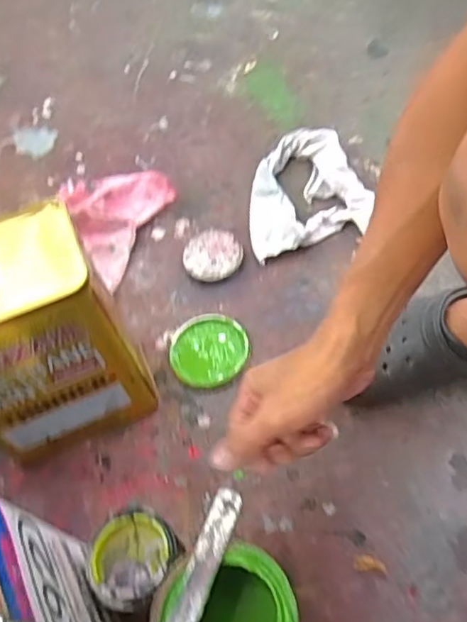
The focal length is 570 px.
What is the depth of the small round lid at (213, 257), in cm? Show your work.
Edge pixels: (181, 257), (244, 257)
Real size ≈ 8.3 cm
Apparent size = 244 - 181 = 63 px
Depth = focal length · real size / apparent size = 570 · 8.3 / 63 = 75.1 cm
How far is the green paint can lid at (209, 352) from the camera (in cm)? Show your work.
Edge pixels: (167, 352), (251, 352)
Real size ≈ 9.9 cm
Apparent size = 251 - 167 = 84 px
Depth = focal length · real size / apparent size = 570 · 9.9 / 84 = 67.2 cm
